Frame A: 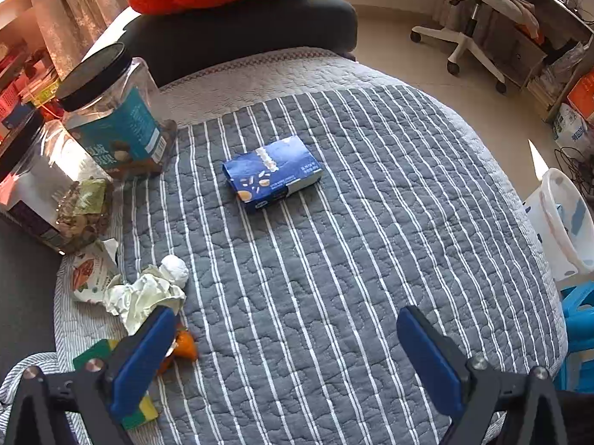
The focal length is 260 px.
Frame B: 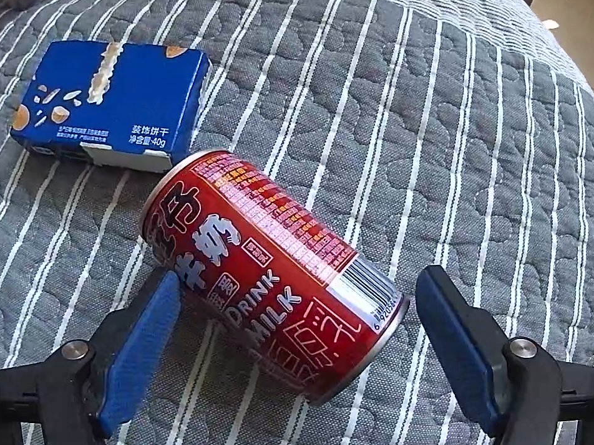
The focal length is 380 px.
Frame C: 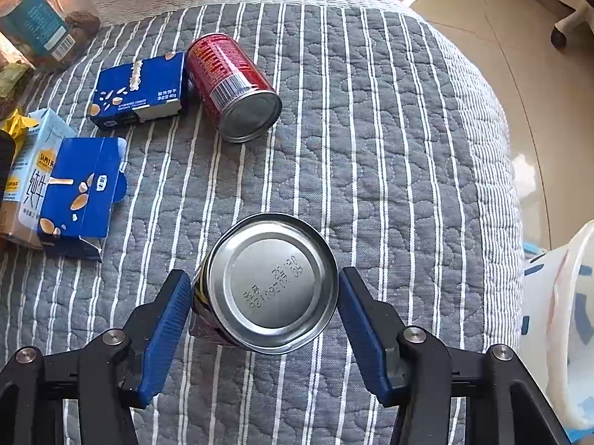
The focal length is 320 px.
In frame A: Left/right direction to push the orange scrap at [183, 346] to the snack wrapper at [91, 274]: left.
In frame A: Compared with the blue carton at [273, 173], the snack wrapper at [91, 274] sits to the left in the photo.
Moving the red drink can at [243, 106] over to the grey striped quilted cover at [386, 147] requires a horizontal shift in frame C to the right.
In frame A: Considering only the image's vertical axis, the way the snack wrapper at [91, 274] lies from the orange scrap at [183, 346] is up.
